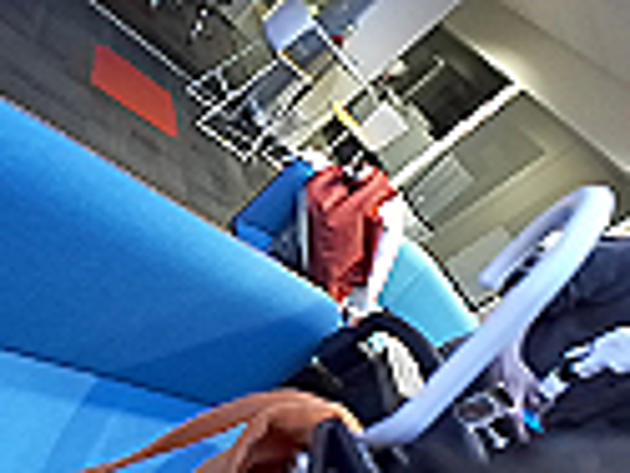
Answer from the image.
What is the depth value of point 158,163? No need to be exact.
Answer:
Roughly 251 centimetres.
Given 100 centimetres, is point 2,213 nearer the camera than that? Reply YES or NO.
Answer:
YES.
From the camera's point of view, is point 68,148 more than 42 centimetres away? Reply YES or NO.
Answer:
YES.
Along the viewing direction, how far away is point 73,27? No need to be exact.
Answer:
Roughly 277 centimetres.
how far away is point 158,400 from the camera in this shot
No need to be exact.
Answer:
Roughly 85 centimetres.
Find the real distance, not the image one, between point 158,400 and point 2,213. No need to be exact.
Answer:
Roughly 47 centimetres.
